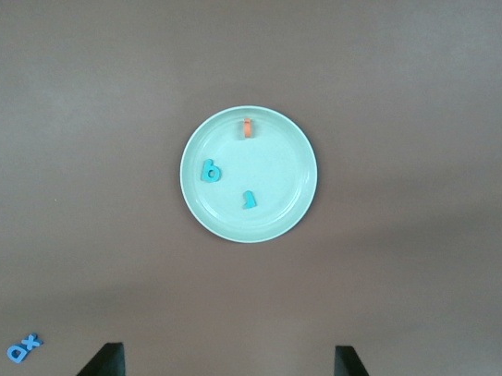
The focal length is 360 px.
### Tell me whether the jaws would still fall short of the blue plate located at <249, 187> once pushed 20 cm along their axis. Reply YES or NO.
YES

